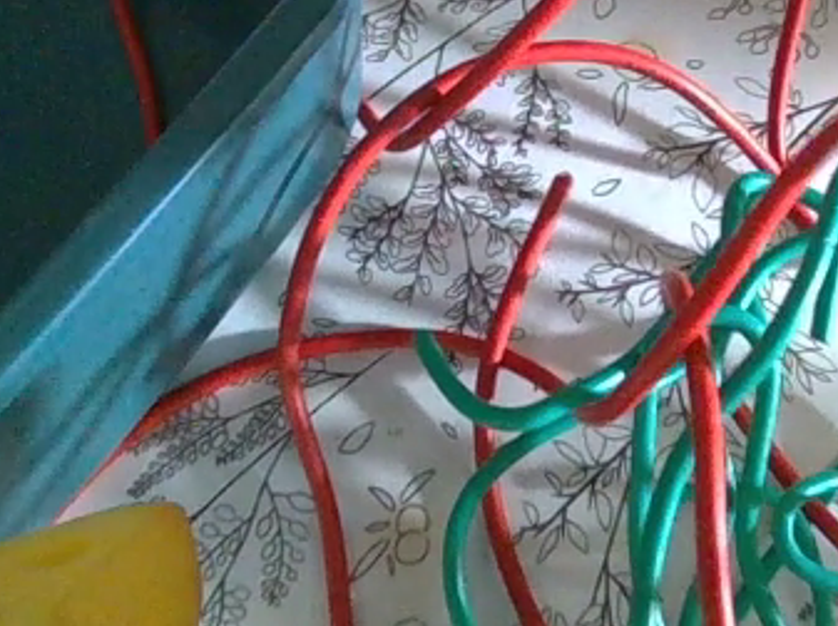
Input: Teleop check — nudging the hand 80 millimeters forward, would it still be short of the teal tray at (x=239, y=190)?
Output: no
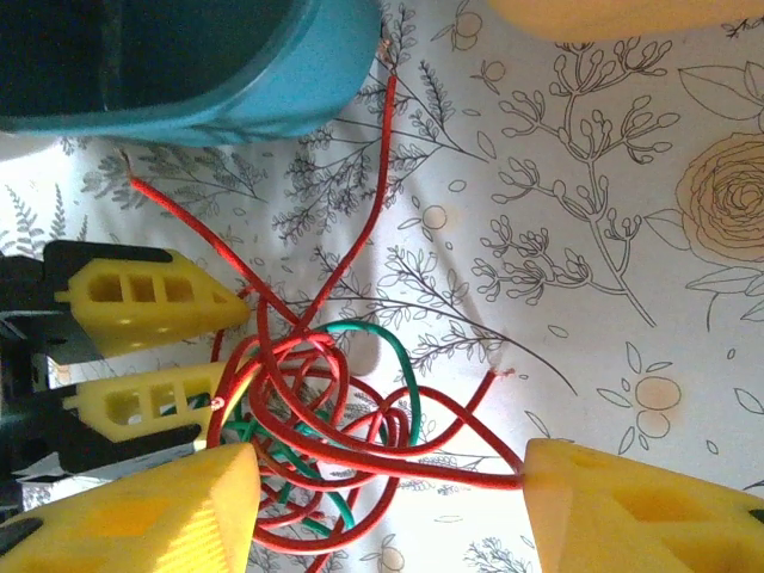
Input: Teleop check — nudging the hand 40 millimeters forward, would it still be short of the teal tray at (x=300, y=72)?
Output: yes
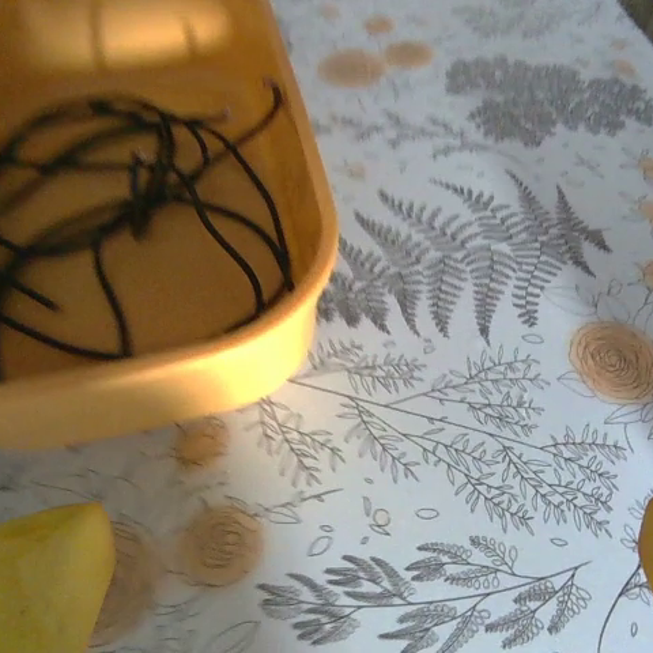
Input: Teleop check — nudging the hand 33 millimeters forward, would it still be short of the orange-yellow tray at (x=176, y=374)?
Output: yes
